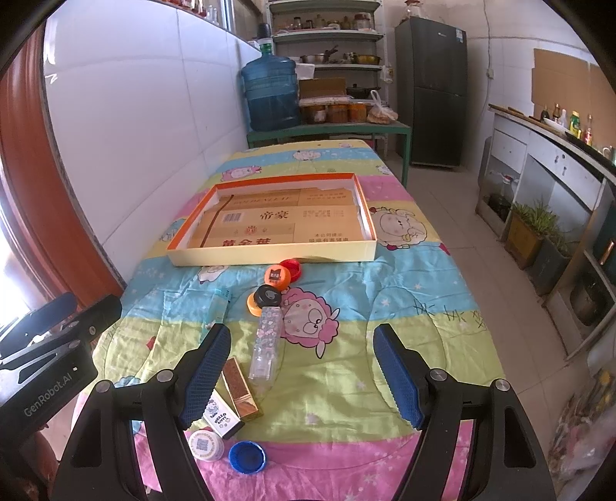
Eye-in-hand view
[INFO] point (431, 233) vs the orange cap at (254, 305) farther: Point (431, 233).
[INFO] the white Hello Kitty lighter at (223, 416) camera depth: 0.164 m.
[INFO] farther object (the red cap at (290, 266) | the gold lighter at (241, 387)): The red cap.
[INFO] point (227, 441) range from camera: 0.156 m.
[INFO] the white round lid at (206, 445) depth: 0.144 m.
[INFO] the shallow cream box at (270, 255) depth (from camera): 0.305 m.
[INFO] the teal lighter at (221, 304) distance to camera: 0.262 m.
